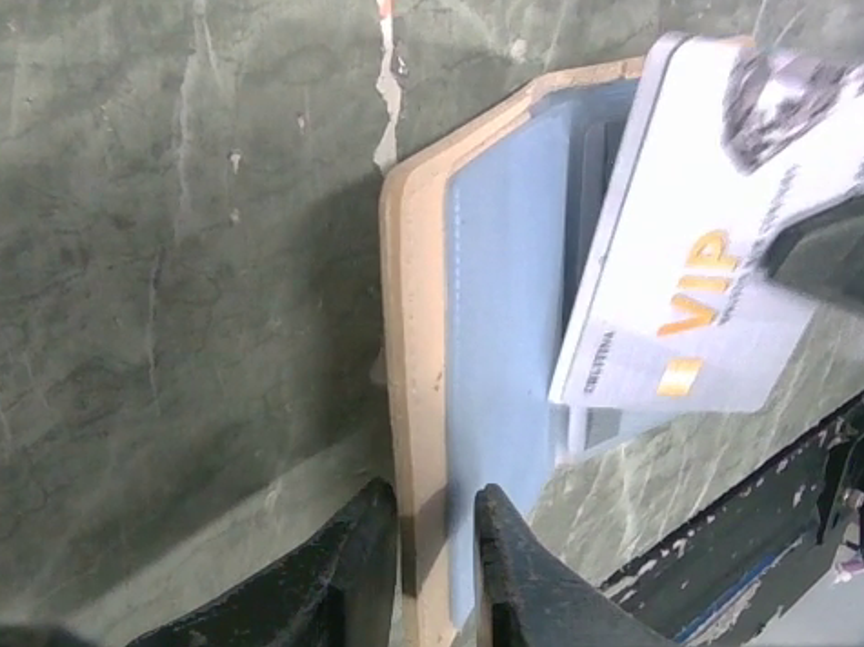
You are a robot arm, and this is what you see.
**Question:** How far ahead along the tool axis is the white credit card at (706,235) from the TCP? (Unit: mm) A rough figure will do. Reply in plain English.
**Answer:** The along-axis distance from the fingertips to the white credit card at (706,235) works out to 50 mm.

**Question:** How big is the sideways gap from the hand to the card holder at (499,288), and which way? (Unit: mm) A rough figure will do. Reply in plain English.
**Answer:** With respect to the gripper tips, the lateral displacement of the card holder at (499,288) is 12 mm to the right.

**Question:** Tell me the along-axis distance from the gripper's tips to the card holder at (499,288). (Unit: mm) A rough figure will do. Reply in plain English.
**Answer:** The forward distance from the fingertips along the approach axis to the card holder at (499,288) is 23 mm.

**Question:** If the jaws kept going straight ahead, would they pass within 40 mm of the white credit card at (706,235)?
**Answer:** no

